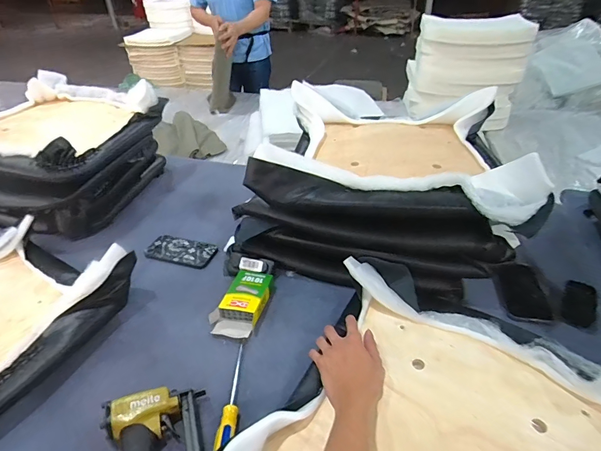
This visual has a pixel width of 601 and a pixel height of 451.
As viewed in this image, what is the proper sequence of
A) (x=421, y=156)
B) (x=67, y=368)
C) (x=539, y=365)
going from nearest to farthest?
1. (x=539, y=365)
2. (x=67, y=368)
3. (x=421, y=156)

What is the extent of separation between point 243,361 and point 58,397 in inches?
12.26

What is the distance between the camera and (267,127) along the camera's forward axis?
150.4 cm

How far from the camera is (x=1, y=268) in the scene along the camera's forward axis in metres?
0.828

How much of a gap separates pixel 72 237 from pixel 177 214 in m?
0.269

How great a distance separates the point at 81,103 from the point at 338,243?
928mm

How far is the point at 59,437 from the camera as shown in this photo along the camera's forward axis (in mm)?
578

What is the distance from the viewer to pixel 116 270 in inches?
28.53

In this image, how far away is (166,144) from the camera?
183.8 cm

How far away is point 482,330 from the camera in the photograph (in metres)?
0.638

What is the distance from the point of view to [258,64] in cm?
273.1

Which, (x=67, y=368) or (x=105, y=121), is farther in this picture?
(x=105, y=121)

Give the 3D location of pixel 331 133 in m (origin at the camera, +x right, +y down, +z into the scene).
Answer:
(0.083, -0.247, 1.006)

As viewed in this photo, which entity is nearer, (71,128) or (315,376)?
(315,376)

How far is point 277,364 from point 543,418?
416mm

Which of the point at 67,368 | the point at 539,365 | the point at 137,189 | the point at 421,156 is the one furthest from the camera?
the point at 137,189

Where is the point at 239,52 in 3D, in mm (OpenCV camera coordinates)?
(-437, -1233, 2667)

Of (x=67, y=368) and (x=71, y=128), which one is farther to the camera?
(x=71, y=128)

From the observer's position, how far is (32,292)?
773 mm

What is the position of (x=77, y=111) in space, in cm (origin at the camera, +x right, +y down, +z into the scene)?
(-65.9, -33.6, 110.8)

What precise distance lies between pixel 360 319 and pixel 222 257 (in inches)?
14.30

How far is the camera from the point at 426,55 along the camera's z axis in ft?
6.800

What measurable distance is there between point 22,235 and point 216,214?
1.504 feet
